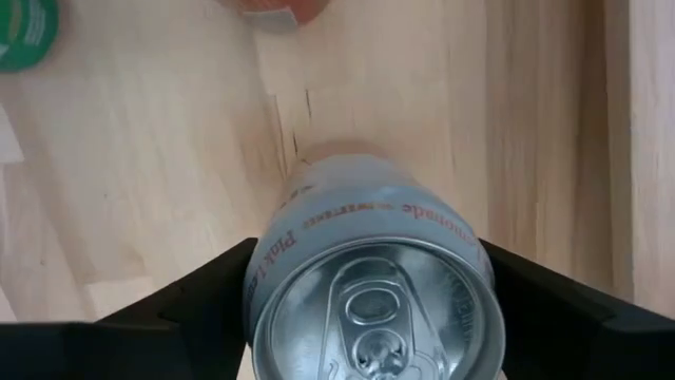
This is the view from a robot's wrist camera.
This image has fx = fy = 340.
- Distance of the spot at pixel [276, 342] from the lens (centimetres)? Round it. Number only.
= 8
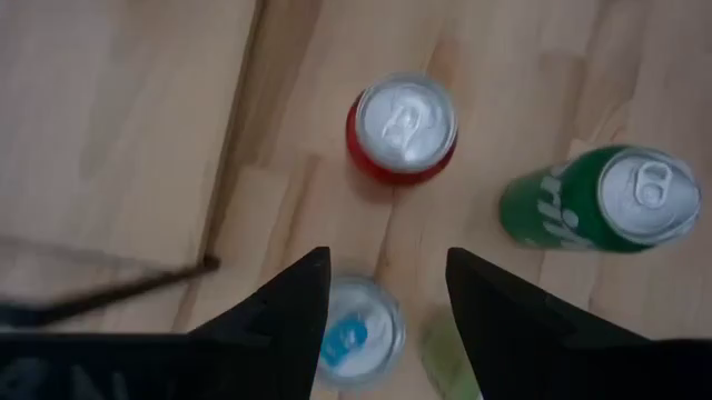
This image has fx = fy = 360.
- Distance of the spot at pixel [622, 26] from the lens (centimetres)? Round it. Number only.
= 33
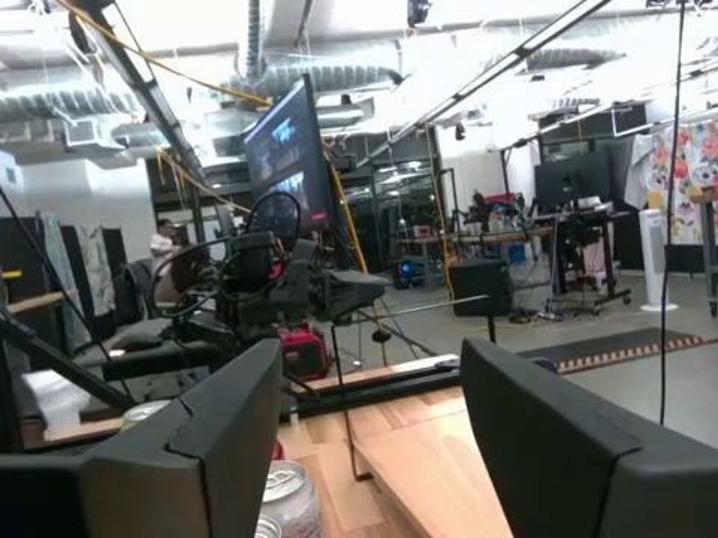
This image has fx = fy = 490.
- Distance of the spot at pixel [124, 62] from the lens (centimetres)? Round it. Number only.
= 313
